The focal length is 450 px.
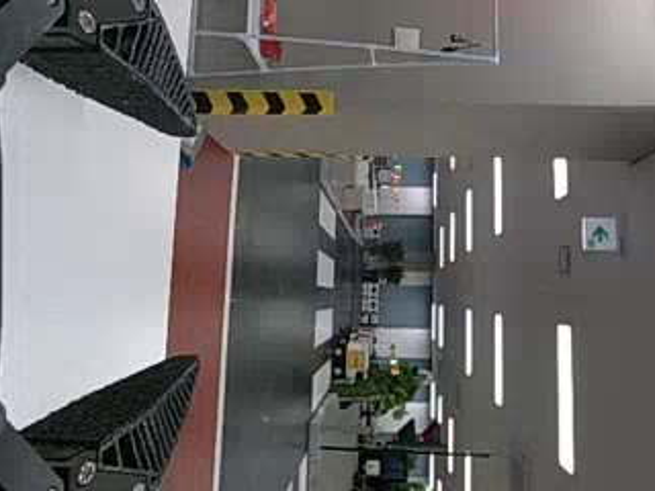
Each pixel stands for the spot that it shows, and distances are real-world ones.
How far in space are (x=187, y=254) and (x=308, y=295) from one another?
3.597 m

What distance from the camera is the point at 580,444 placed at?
135.98 inches

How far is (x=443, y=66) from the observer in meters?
2.165

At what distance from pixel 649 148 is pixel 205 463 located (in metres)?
3.463

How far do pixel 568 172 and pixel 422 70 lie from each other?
2.402m

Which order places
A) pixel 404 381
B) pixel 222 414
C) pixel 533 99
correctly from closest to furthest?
pixel 533 99 → pixel 222 414 → pixel 404 381

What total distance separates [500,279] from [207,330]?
15.148 ft

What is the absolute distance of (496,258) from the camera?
6.455 m

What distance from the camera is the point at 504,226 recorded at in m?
6.044

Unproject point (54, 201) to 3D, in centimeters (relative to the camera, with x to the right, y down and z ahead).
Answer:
(-24.7, -4.0, 42.9)

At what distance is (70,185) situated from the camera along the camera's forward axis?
44.7cm

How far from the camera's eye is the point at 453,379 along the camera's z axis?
33.063 ft

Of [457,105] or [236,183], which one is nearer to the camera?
[457,105]

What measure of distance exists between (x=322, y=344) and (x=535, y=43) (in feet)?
19.813

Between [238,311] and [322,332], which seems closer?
[238,311]

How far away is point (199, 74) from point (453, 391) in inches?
374.87

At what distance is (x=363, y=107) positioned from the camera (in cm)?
224.5

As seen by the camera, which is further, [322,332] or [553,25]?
[322,332]

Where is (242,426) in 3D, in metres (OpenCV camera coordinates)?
(-0.677, 1.467, 3.681)

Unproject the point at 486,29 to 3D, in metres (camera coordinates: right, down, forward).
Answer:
(0.810, -1.104, 2.181)

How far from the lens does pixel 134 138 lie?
0.548 metres

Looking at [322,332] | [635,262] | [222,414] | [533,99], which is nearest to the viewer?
[533,99]

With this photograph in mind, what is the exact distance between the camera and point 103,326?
0.499m
